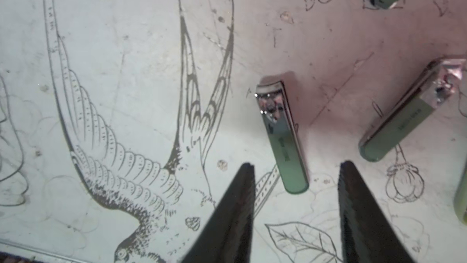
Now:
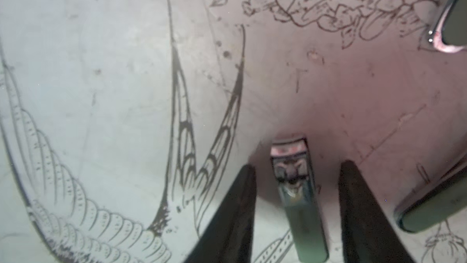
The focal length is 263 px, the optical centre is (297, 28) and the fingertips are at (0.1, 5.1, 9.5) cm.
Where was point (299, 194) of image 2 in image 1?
[278, 122]
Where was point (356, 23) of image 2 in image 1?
out of view
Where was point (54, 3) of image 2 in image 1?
out of view
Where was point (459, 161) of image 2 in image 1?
[402, 96]
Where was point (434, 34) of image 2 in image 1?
out of view
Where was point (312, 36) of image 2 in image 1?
[283, 2]
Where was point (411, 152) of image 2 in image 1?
[366, 92]
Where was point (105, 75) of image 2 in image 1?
[131, 40]
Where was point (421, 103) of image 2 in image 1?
[370, 51]
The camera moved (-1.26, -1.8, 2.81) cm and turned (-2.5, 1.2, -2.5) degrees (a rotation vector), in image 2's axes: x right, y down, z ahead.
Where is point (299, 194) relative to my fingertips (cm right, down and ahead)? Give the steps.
Match in image 1: (278, 122)
Lens distortion: small
Corrected for the turn = (278, 122) rotated by (2.5, -1.2, 2.5) degrees = (269, 108)
Shift in y = 108 - 194 = -86 px
Pixels from centre = 108 - 28 = 80 px
Depth = (focal length * move down - pixels from centre * move ahead) / shift = (263 * (-1.8) - 80 * 2.81) / (-86) = (-473.4 - 224.8) / (-86) = -698.2 / (-86) = 8.1 cm
Right of the camera ~ 0.1 cm
Down from the camera ~ 4.8 cm
From the fingertips = (right, down, depth) - fingertips = (0.1, 4.8, 8.1) - (0.1, 5.1, 9.5) = (0.0, -0.3, -1.4) cm
Between the fingers? yes
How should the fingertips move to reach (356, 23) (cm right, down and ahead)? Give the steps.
Match in image 1: out of view, so can't triangulate
Depth ~ 8.2 cm
Right of the camera = (x - centre x) * depth / focal length = (356 - 297) * 8.2 / 263 = 1.8 cm
Down from the camera = (y - centre y) * depth / focal length = (23 - 28) * 8.2 / 263 = -0.2 cm
From the fingertips = (right, down, depth) - fingertips = (1.8, -0.2, 8.2) - (0.1, 5.1, 9.5) = (1.7, -5.3, -1.3) cm
Between the fingers? no
